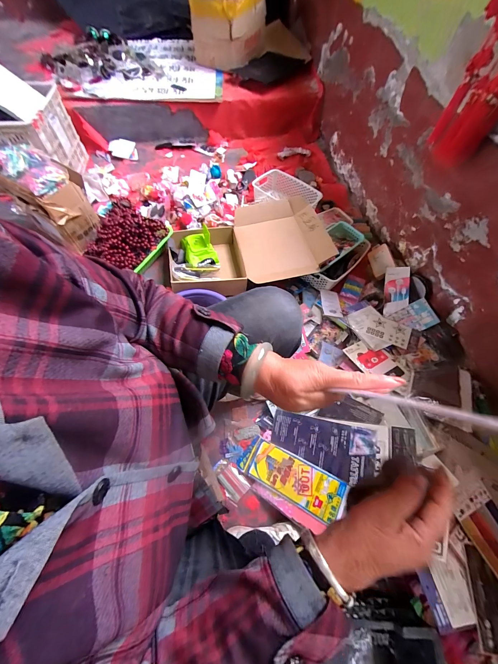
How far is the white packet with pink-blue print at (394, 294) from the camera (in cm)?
93.3
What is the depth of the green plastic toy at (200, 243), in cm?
102.2
